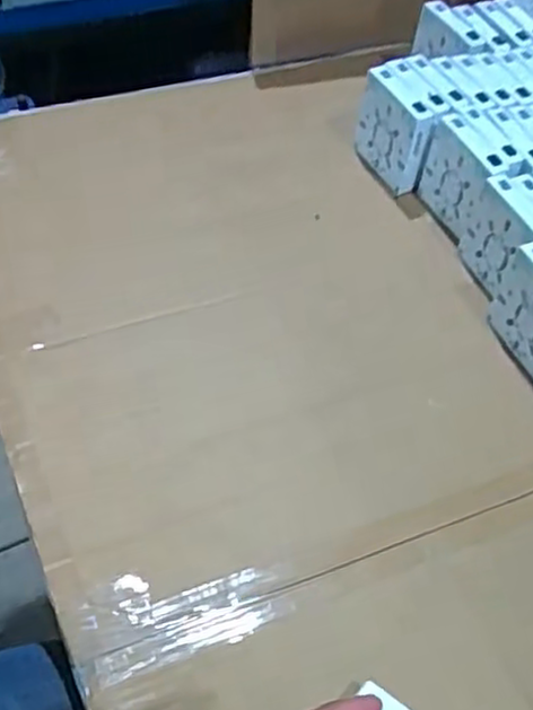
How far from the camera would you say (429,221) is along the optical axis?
2.538 feet

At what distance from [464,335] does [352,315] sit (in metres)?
0.101

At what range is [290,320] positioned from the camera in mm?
697

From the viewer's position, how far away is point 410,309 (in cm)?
71.2

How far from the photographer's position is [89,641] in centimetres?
48.7

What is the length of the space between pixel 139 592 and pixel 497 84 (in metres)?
0.574

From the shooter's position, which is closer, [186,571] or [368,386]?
[186,571]

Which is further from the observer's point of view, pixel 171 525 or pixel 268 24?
pixel 268 24

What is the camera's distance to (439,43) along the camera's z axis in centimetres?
86.6

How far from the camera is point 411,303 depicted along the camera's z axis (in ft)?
2.353

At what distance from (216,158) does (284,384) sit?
27.9 centimetres

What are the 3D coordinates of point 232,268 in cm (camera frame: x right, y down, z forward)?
(-3.1, -7.6, 71.8)

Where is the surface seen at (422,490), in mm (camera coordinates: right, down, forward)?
(120, 105, 587)

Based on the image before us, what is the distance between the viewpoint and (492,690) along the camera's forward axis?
0.496 metres

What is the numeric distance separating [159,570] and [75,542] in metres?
0.063

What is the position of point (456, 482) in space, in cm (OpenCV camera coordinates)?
(14.7, 10.0, 59.3)

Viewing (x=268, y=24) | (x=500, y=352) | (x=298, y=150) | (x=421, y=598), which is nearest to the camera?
(x=421, y=598)

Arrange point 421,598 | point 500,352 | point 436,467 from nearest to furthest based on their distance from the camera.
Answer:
point 421,598, point 436,467, point 500,352

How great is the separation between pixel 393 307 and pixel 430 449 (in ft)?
0.502

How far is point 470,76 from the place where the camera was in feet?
2.532

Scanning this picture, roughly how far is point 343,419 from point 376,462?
49 mm

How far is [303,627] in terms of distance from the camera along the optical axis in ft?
1.658

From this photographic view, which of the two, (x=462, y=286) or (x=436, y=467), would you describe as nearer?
(x=436, y=467)
